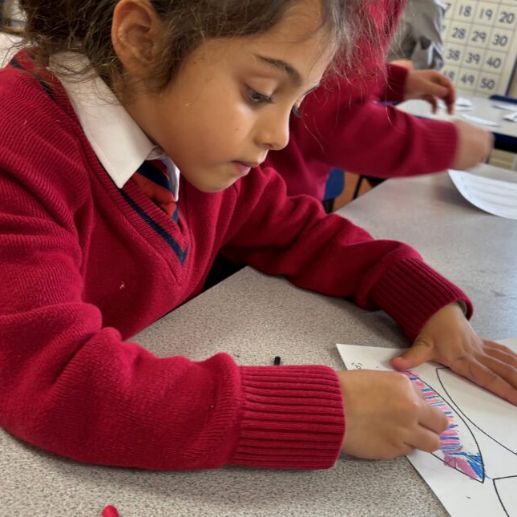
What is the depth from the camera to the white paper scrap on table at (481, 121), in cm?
185.5
